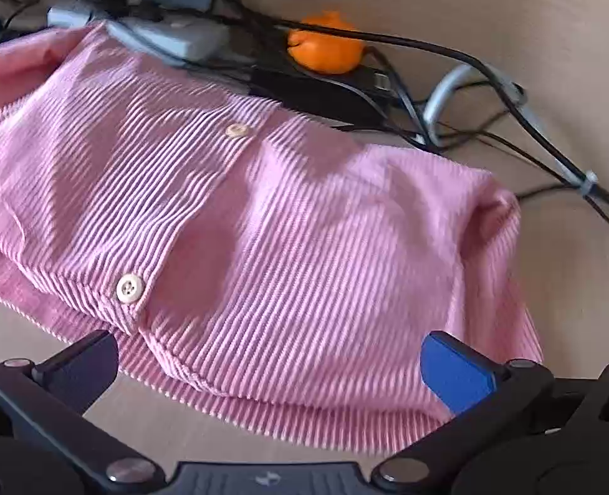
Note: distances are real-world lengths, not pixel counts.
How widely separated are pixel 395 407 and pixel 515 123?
280 millimetres

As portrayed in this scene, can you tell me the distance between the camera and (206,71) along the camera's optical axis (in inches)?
13.74

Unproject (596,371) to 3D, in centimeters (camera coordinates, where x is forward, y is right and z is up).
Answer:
(22.0, 16.5, -7.0)

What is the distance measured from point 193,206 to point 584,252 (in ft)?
0.868

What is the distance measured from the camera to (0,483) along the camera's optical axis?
47 millimetres

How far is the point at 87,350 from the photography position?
10.2 centimetres

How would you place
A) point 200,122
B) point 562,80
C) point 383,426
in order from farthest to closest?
point 562,80, point 200,122, point 383,426

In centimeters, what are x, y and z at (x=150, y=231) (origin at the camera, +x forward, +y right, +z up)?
(17.7, -6.0, 0.6)

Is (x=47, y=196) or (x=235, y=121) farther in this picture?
(x=235, y=121)

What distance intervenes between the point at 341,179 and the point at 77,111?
13.2 centimetres

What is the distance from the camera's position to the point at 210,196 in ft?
0.634

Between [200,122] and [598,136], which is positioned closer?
[200,122]

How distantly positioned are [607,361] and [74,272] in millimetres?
282

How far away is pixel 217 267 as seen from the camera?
180 millimetres

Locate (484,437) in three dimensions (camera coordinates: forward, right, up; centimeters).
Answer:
(6.7, 2.9, -3.0)

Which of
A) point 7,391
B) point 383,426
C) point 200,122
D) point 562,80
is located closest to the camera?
point 7,391

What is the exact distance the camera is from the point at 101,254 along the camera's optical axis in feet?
0.568

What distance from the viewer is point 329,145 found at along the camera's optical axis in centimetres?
23.0

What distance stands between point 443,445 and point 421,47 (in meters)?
0.314

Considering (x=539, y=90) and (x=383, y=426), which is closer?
(x=383, y=426)

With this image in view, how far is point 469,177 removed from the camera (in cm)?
23.5

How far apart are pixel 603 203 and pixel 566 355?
0.175m

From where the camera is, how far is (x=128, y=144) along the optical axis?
0.663ft
